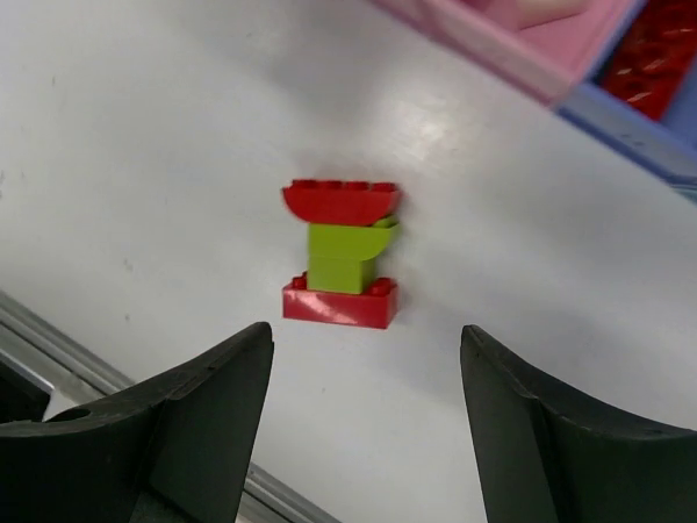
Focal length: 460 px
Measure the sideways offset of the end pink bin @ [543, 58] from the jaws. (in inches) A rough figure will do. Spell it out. Three inches to the right
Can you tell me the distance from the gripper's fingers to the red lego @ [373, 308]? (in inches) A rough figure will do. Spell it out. Four inches
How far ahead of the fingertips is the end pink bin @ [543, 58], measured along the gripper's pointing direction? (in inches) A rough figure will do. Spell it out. Four inches
